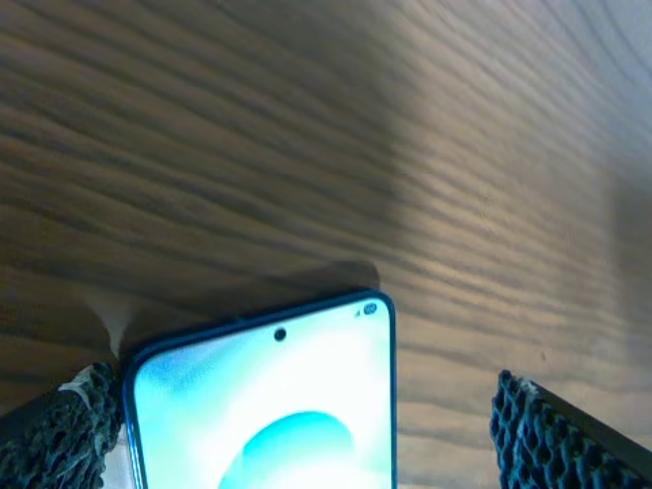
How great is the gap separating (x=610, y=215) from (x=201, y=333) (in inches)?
8.28

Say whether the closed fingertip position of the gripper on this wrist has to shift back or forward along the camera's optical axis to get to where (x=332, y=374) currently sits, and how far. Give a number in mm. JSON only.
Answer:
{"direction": "forward", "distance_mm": 31}

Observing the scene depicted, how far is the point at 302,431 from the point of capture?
4.83 inches

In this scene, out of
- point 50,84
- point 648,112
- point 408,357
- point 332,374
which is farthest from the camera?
point 648,112

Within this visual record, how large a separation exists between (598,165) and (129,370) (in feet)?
0.699

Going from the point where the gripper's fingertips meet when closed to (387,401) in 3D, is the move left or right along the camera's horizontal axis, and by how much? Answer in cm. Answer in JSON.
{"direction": "right", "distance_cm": 2.4}

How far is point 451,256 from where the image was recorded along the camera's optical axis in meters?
0.157

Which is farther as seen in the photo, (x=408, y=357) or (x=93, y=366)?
(x=408, y=357)

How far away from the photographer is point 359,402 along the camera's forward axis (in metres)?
0.133

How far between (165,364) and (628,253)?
0.806 feet

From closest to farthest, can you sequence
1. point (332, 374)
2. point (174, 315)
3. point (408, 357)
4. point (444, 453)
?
point (174, 315) < point (332, 374) < point (408, 357) < point (444, 453)

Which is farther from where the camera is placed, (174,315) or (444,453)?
(444,453)

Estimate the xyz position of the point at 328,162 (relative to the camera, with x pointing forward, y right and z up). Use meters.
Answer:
(0.121, 0.000, 0.022)

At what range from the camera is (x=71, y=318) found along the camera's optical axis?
0.293 ft

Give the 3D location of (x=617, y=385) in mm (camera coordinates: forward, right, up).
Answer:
(260, 168, -81)

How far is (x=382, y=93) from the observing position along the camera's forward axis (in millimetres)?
128

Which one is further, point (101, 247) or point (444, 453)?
point (444, 453)

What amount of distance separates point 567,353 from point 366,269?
14.1cm

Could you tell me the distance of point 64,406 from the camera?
0.081m

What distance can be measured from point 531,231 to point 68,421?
0.566 feet

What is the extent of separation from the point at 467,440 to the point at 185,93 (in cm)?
16.6

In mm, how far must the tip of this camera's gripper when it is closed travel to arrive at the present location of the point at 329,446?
42

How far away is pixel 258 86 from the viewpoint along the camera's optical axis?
0.106 metres

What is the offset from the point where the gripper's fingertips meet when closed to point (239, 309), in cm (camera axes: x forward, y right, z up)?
(1.7, -1.7, 1.7)

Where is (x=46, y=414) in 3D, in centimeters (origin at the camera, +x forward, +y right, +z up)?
(7.6, -5.0, -3.1)

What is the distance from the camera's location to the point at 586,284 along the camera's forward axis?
0.716 ft

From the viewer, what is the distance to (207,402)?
0.105m
